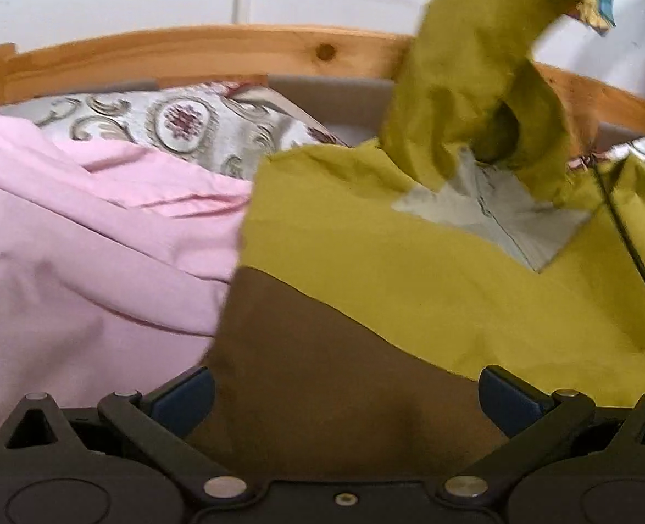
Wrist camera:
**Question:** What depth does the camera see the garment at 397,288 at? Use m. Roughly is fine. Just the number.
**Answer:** 0.25

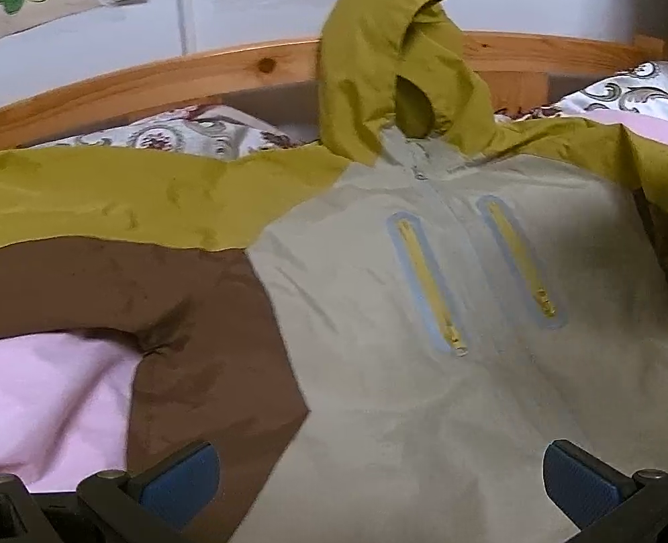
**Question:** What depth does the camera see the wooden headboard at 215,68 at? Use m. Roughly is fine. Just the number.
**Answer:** 0.56

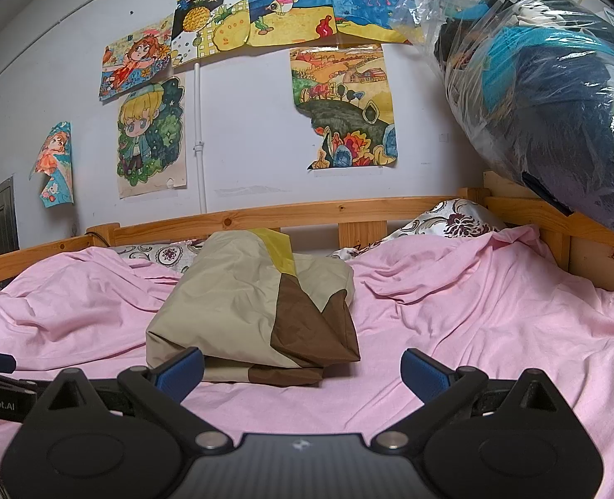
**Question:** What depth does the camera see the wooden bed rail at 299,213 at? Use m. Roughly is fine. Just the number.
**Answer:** 0.73

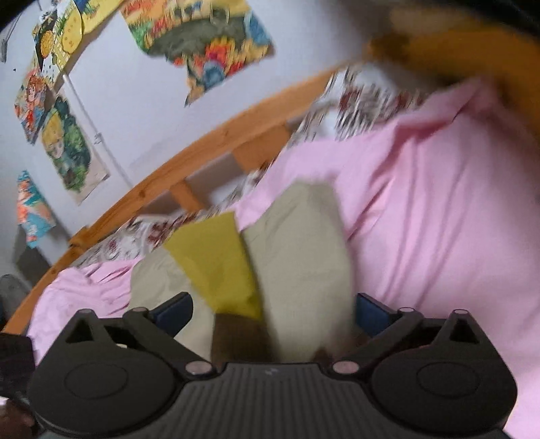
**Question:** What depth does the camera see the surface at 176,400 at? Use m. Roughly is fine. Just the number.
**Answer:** 0.04

